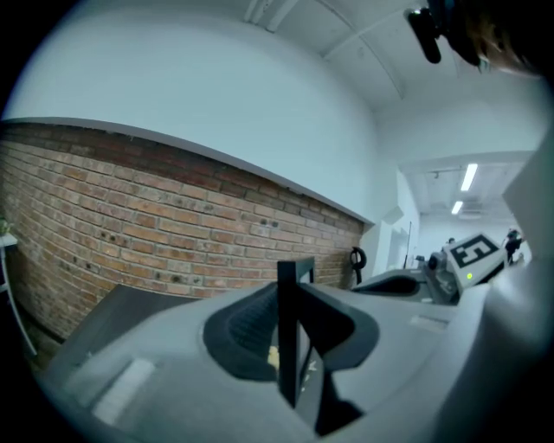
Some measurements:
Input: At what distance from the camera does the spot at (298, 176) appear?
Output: 65.2 centimeters
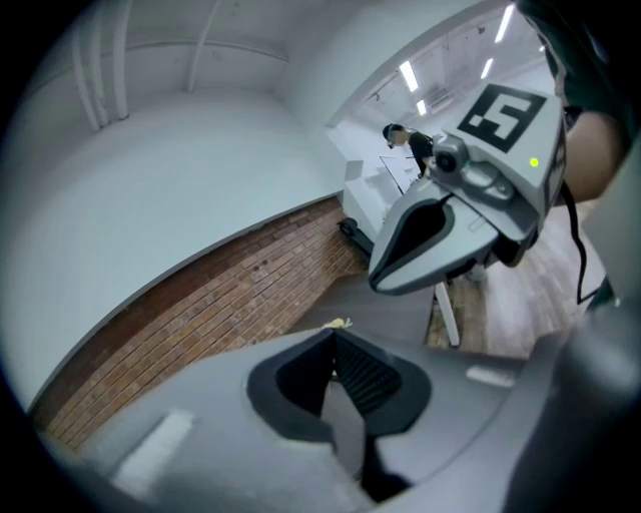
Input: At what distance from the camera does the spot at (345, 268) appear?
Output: 135.7 centimeters
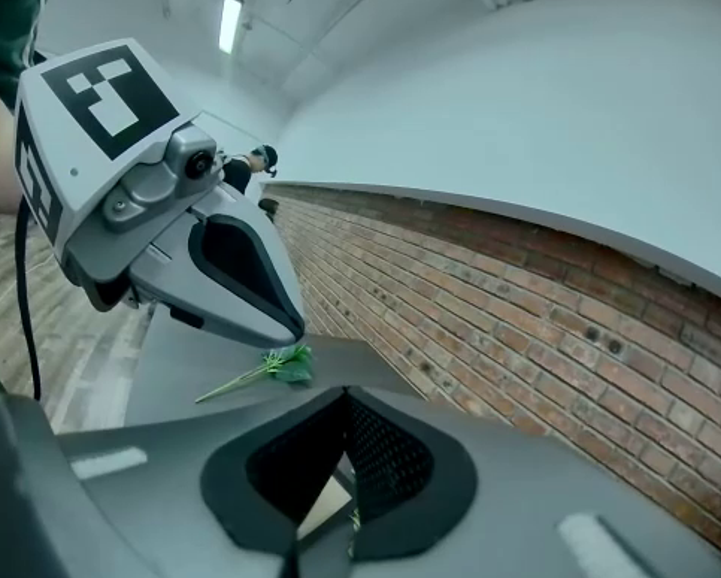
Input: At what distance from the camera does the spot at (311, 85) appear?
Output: 274.8 centimeters
